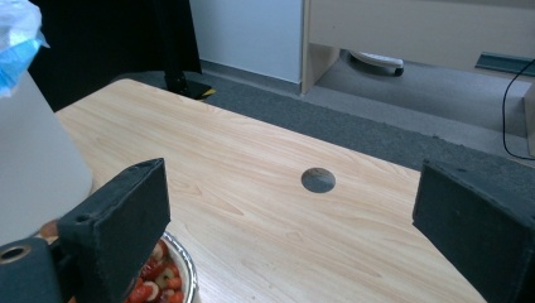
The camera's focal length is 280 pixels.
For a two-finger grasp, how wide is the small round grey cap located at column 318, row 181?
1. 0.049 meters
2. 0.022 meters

1

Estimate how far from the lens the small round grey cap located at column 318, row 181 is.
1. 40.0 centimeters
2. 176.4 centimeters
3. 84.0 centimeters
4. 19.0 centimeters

1

